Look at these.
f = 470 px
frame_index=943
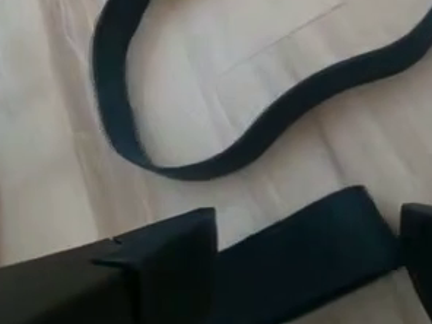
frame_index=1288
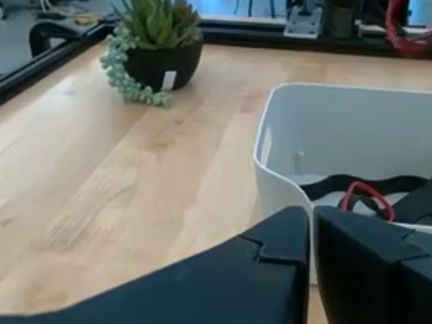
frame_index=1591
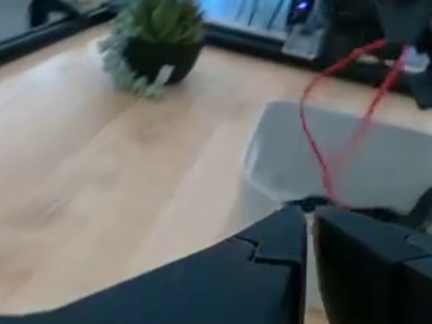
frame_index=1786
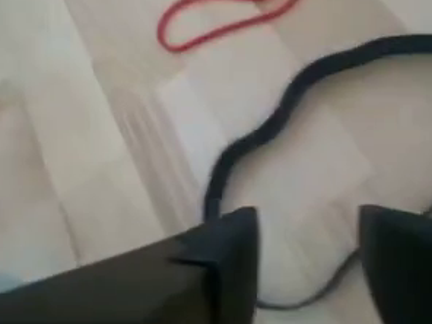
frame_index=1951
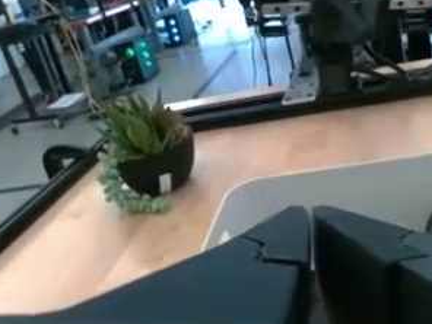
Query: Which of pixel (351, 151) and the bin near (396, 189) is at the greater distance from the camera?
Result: Pixel (351, 151), by depth.
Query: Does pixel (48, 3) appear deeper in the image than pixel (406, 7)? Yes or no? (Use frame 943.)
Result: Yes
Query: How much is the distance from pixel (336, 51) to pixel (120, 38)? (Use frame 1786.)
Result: I get 123 mm.
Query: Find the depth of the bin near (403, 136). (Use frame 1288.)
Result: Roughly 362 mm from the viewpoint.
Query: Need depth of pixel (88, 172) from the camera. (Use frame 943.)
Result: Around 148 mm.
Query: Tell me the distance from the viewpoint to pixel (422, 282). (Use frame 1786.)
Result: Around 76 mm.
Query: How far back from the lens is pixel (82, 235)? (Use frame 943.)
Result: It's roughly 143 mm from the lens.
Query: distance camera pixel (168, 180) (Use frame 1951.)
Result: 551 mm or so.
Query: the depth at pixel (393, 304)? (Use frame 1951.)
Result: 65 mm or so.
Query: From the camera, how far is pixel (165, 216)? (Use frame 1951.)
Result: Maybe 516 mm.
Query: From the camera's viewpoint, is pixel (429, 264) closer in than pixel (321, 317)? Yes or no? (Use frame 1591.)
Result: Yes
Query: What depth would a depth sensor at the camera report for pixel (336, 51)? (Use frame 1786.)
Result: 206 mm from the camera.
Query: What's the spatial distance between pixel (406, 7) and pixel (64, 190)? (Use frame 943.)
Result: Just about 111 mm.
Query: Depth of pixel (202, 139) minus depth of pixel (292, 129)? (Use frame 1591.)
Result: It's 93 mm deeper.
